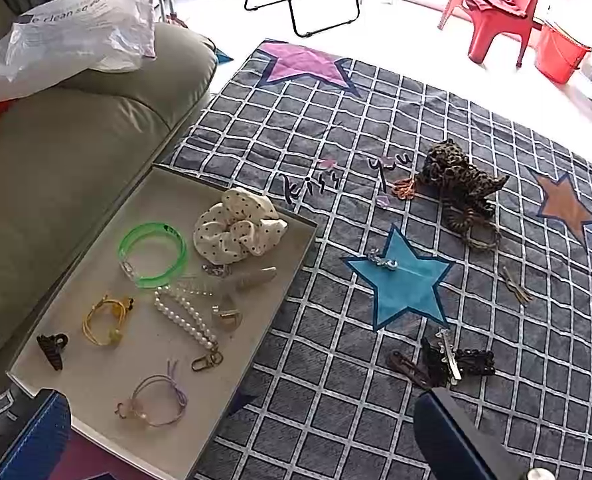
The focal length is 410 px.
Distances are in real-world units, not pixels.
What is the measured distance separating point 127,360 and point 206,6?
207.4 centimetres

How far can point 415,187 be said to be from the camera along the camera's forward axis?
20.54 inches

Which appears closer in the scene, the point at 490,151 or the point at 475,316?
the point at 475,316

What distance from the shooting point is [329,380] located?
37.8 cm

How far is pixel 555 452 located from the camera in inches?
13.69

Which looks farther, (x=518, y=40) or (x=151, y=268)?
(x=518, y=40)

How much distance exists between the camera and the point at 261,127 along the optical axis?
1.820 feet

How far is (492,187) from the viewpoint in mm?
481

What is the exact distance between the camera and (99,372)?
353 millimetres

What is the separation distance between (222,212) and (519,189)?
0.438m

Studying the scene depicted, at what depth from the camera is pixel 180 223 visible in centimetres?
45.1

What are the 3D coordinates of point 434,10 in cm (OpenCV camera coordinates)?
(88.7, -141.1, 212.9)

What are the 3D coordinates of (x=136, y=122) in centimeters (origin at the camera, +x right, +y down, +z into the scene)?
(-28.5, -22.1, 68.7)

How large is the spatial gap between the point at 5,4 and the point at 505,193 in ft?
4.139

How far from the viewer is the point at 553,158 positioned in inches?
23.91

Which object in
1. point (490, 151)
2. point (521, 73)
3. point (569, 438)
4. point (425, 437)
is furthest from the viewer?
point (521, 73)

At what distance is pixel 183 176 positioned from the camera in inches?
18.01

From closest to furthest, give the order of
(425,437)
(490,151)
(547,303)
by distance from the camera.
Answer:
(425,437) → (547,303) → (490,151)

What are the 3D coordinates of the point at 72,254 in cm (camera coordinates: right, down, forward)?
(-37.9, 1.9, 62.1)

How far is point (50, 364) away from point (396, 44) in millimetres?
1967

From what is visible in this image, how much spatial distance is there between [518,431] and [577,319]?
0.183 meters

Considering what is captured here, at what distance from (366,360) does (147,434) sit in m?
0.224

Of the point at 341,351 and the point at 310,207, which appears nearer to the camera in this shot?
the point at 341,351
